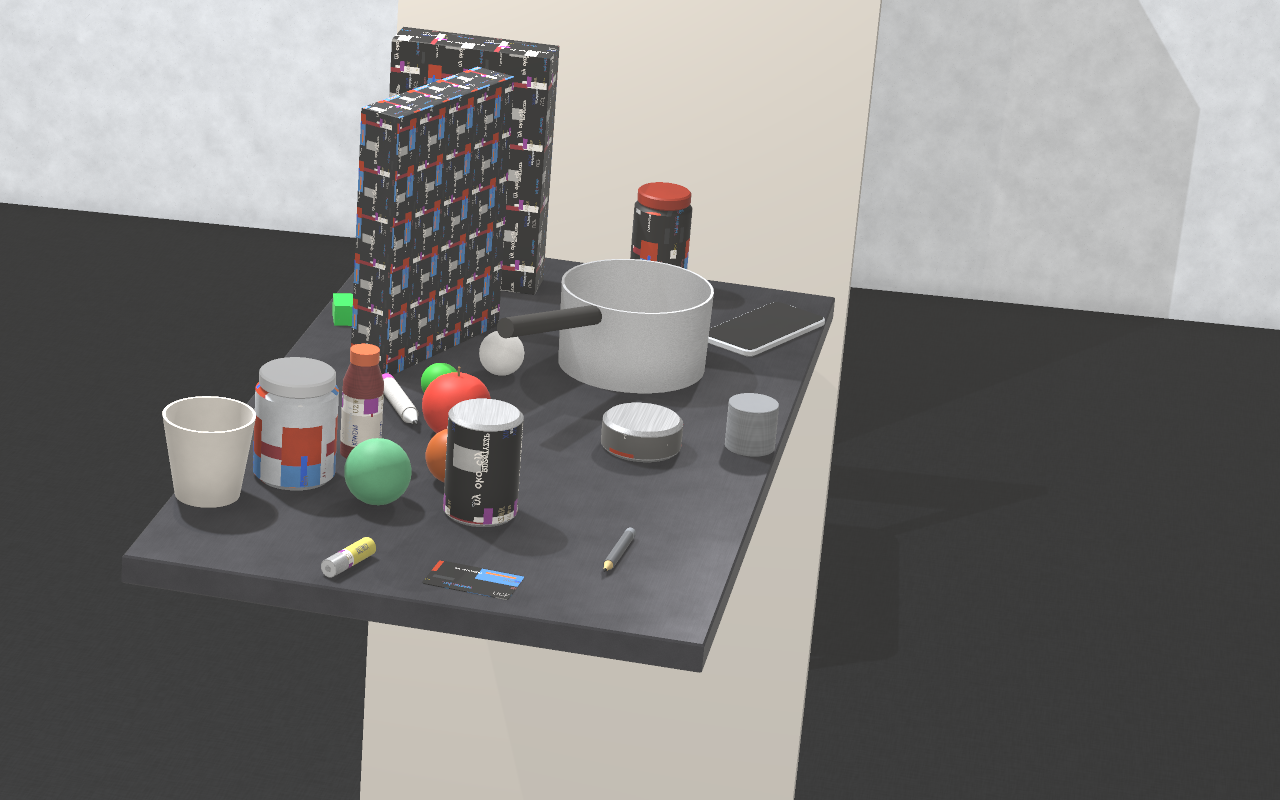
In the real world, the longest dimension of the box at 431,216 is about 31 cm.
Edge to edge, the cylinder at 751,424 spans 5 cm.
